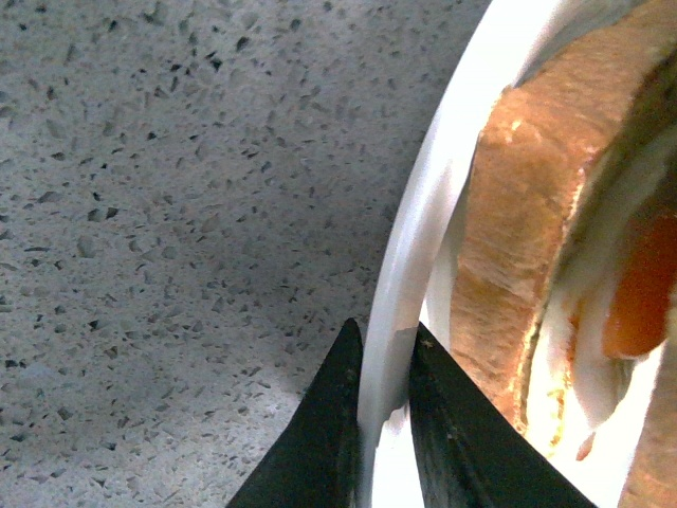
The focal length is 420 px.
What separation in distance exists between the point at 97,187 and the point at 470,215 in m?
0.069

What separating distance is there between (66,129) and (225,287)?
0.042 m

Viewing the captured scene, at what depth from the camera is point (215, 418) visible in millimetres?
106

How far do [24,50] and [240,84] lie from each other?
3.3cm

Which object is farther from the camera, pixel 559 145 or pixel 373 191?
pixel 373 191

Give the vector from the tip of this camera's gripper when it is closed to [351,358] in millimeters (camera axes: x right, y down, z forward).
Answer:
(-6, -2, -19)

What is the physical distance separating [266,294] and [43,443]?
2.13 inches

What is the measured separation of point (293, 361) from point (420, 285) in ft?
0.173

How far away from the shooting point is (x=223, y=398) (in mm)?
105

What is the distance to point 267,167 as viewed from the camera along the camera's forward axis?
0.088 metres

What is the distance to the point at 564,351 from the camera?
0.098 m

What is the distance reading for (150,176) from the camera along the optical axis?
77 mm

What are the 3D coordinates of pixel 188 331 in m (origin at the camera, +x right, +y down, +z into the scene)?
(-0.033, 0.016, 0.093)

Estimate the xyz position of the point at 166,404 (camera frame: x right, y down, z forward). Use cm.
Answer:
(-4.0, 3.3, 9.7)

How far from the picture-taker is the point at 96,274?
0.079 metres

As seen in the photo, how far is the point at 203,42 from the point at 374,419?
0.074m

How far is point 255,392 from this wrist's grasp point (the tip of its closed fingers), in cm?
3.4

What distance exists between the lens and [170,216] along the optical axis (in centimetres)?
8.2

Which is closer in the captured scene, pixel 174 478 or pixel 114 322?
pixel 114 322

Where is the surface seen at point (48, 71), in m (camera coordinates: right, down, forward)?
(-0.044, -0.029, 0.064)

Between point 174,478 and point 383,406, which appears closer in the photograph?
point 383,406

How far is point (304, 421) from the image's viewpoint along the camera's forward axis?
0.219ft

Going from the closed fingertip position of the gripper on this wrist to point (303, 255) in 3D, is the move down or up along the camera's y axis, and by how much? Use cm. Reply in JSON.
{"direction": "up", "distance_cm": 2.2}

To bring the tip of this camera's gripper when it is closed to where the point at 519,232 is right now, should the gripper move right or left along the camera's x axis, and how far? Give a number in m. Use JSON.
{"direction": "right", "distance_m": 0.025}

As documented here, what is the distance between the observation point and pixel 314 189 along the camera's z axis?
0.311 ft
